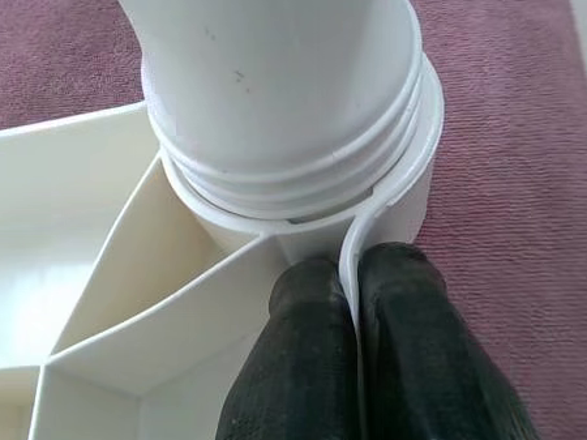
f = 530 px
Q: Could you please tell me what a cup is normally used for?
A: Holding drinks.
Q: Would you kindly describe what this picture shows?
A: Two black gripper fingers pinch the rim of a white compartmented organizer, which has white cups nested in its round section and rests on a reddish-purple textured surface.
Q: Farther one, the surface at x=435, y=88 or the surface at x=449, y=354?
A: The surface at x=435, y=88
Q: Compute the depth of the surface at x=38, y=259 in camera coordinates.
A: Roughly 19.6 centimetres
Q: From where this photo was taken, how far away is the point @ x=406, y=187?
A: Roughly 9.0 centimetres
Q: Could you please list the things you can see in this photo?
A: There is a white divided organizer, a stack of white cups, two black gripper fingers and a reddish-purple fabric-like surface.
